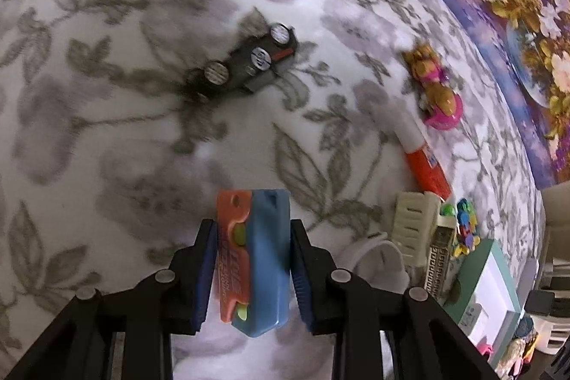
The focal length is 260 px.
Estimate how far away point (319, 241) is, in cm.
15.1
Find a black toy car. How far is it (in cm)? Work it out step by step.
Position in the image: (251, 67)
Edge pixels: (233, 50), (256, 91)
Size in the image = sqrt((256 - 233)^2 + (91 - 50)^2) = 47 px
Physical size: about 2.4 cm
Distance from the camera = focal length * physical size / size in the image = 260 * 2.4 / 47 = 13.3 cm
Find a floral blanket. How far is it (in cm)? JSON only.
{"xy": [62, 165], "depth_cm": 11.8}
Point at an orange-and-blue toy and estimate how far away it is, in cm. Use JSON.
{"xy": [253, 220], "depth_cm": 10.4}
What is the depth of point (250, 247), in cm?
10.3
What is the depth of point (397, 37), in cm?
18.9
